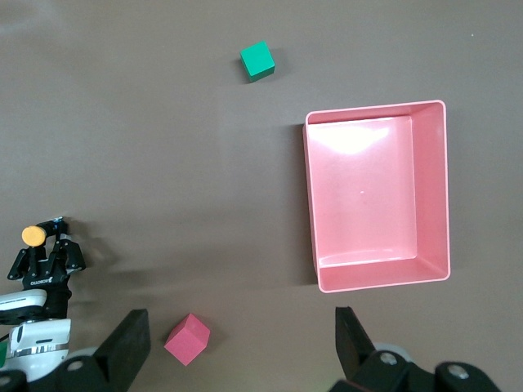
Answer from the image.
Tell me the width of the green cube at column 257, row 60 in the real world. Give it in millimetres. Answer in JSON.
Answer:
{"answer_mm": 54}
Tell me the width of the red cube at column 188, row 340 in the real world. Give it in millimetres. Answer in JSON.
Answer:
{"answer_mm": 82}
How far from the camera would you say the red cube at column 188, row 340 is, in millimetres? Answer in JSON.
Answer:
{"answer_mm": 614}
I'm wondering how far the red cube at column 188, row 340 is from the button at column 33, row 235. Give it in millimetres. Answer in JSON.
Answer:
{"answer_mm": 341}
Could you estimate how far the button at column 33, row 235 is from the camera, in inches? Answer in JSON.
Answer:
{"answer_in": 22}
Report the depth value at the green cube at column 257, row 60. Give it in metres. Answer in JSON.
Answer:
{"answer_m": 0.57}
